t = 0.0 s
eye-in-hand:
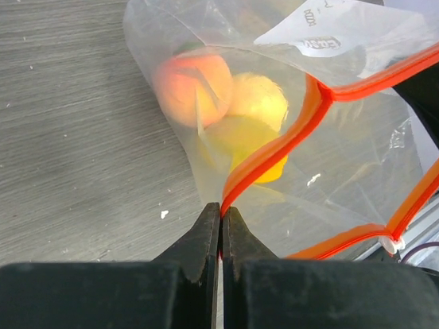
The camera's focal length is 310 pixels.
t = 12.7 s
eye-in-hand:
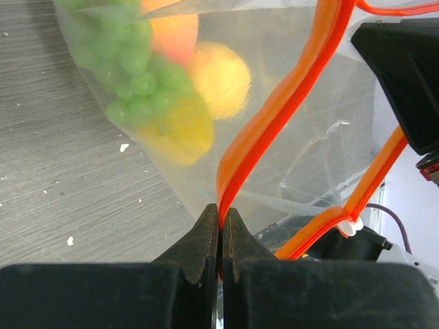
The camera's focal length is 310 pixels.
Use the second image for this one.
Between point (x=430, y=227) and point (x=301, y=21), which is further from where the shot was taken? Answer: Point (x=430, y=227).
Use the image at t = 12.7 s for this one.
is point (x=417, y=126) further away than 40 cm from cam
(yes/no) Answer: No.
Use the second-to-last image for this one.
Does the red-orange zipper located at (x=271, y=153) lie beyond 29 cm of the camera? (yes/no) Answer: No.
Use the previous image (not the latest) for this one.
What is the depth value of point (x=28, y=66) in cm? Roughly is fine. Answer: 30 cm.
